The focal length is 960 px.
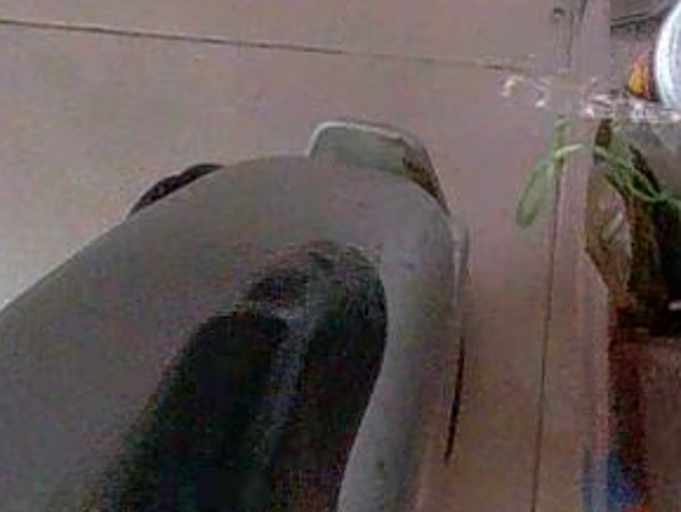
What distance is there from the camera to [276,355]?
0.251 feet

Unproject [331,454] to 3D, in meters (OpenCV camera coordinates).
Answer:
(0.000, 0.018, 0.088)

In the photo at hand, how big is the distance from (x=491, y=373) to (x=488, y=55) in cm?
19.5

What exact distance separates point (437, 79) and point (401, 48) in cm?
2.9

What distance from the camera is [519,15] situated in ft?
1.863

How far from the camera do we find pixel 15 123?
0.610m

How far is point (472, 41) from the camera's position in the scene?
0.574 m

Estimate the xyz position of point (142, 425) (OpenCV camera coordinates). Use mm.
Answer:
(-14, 12, 74)

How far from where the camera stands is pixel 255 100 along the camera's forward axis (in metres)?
0.593

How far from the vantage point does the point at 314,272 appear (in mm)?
92

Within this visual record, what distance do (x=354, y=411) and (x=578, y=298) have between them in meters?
0.491

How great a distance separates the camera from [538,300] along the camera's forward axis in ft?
1.886

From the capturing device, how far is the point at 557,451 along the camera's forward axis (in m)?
0.578

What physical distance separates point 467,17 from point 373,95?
75 mm

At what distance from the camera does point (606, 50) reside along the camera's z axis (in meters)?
0.556

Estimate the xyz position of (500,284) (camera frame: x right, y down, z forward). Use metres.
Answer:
(0.099, 0.018, 0.577)

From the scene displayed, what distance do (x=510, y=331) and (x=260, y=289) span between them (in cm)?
50.4
